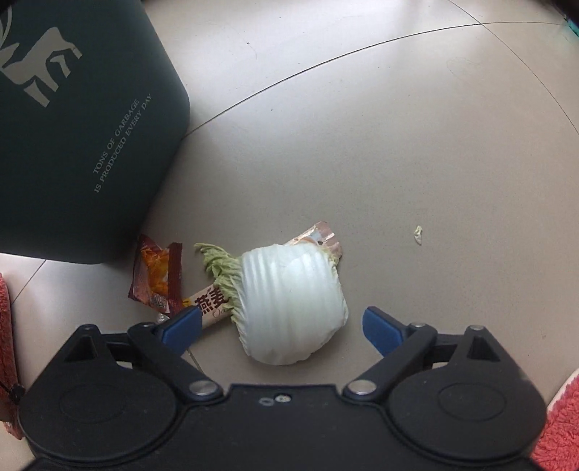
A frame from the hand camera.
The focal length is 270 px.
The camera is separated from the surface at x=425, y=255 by 17.8 centimeters.
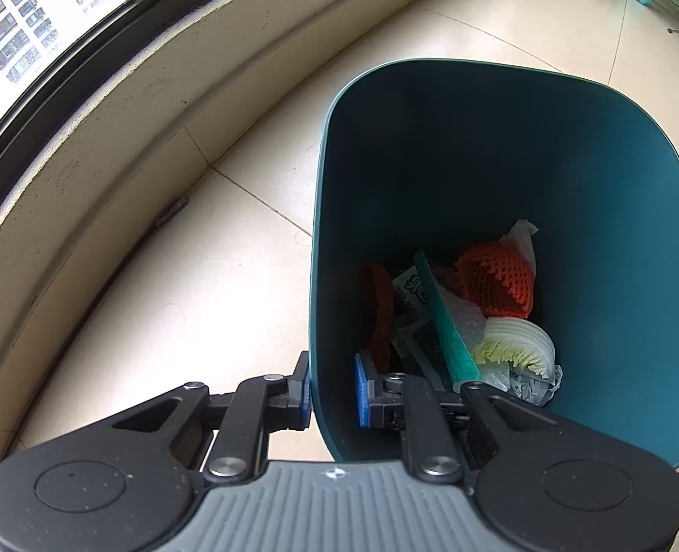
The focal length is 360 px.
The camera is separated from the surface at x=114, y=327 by 47.8 centimeters.
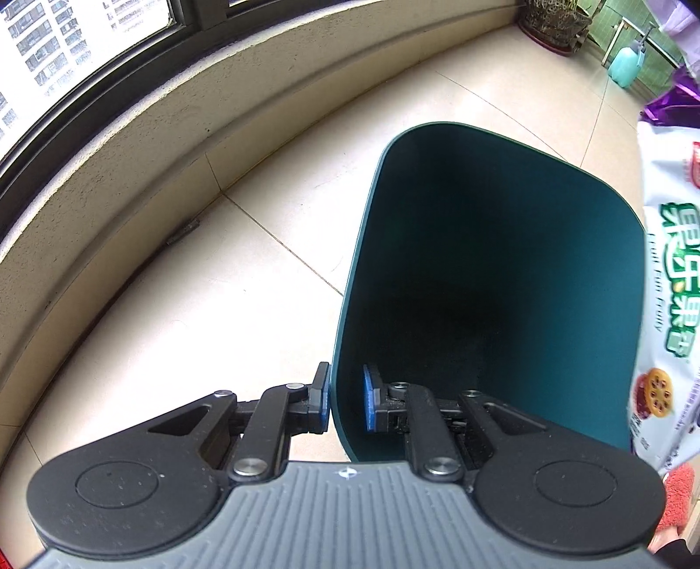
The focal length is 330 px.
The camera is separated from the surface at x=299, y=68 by 48.0 centimeters.
